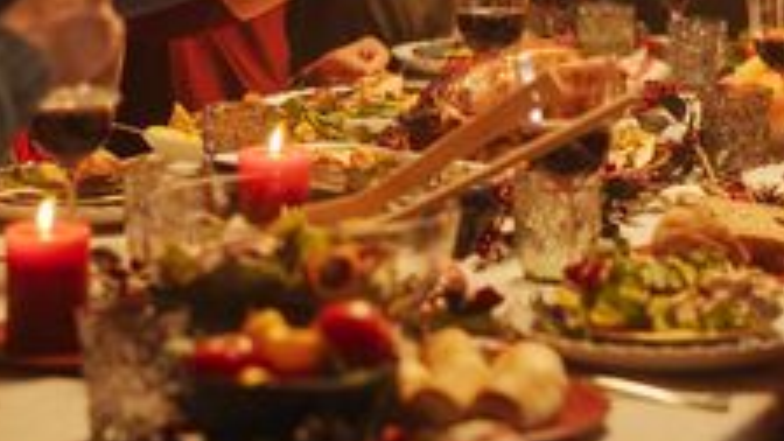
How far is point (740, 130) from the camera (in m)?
2.896
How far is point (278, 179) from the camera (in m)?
2.201
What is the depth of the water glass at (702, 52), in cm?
316.2
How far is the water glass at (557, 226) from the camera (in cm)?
227.3
